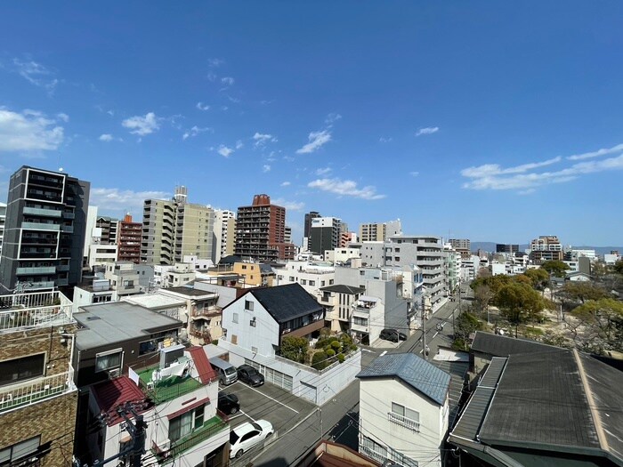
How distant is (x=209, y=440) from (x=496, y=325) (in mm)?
38524

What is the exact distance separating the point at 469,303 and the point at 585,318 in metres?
21.3

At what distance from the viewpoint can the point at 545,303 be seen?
42062mm

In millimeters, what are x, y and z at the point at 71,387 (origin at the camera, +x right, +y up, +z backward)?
(-7189, -4615, -8633)

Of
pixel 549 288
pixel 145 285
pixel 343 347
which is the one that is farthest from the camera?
pixel 549 288

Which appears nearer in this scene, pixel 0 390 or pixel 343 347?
pixel 0 390

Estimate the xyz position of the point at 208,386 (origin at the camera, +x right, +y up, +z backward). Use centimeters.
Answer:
(-451, -671, -1263)

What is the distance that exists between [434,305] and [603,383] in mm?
41713

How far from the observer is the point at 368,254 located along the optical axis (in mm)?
60562

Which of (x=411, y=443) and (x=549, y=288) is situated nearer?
(x=411, y=443)

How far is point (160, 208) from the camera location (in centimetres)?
7194

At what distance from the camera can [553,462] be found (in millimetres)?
9234

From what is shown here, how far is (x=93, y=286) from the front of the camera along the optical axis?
1266 inches

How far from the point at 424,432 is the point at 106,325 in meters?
17.9

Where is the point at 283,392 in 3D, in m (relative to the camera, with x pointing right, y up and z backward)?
(-2.00, -11.37, -20.56)

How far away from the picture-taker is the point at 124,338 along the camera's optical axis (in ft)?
50.0

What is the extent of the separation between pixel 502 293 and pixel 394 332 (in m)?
18.5

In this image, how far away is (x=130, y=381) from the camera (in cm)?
1266

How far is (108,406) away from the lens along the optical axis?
11.0m

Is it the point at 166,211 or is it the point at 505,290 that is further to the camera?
the point at 166,211

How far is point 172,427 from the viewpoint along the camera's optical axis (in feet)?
37.4

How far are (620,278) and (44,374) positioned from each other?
3779 inches

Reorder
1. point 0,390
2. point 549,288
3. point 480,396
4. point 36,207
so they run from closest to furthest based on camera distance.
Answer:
point 0,390 < point 480,396 < point 36,207 < point 549,288
